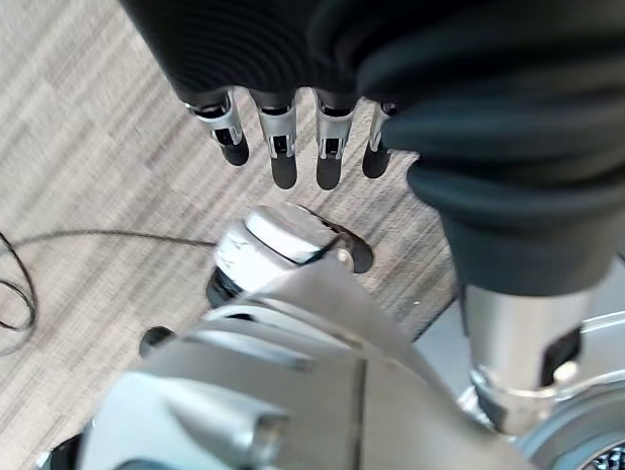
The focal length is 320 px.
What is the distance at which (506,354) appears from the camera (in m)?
0.072

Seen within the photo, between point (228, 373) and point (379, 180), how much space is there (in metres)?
0.540

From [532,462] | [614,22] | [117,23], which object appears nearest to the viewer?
[614,22]

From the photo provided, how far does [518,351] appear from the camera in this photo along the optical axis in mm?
70

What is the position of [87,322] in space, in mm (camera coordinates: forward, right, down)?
(586, -416, 163)

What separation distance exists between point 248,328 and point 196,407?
0.025 meters

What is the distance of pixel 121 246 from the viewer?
577 millimetres

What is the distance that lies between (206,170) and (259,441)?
557mm

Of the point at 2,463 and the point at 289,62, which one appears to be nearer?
the point at 289,62

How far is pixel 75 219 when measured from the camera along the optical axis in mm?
573

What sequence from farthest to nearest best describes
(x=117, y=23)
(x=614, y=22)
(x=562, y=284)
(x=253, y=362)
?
(x=117, y=23) → (x=253, y=362) → (x=562, y=284) → (x=614, y=22)

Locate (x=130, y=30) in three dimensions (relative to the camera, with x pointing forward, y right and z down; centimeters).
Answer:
(55.0, -29.9, -33.5)

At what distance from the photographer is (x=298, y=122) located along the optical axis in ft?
1.859

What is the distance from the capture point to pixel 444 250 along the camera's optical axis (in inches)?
23.65

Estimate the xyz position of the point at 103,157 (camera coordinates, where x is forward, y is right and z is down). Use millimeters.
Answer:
(564, -360, -132)

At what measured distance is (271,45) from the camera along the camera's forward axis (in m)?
0.068

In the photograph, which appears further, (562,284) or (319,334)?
(319,334)

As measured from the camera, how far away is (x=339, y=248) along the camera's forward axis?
0.255 m

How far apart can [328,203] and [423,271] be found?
0.227 meters

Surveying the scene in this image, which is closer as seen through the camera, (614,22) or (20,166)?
(614,22)

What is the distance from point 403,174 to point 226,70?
53.9 centimetres

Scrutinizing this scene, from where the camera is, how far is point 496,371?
7.6 cm

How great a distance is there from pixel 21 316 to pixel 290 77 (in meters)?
0.755
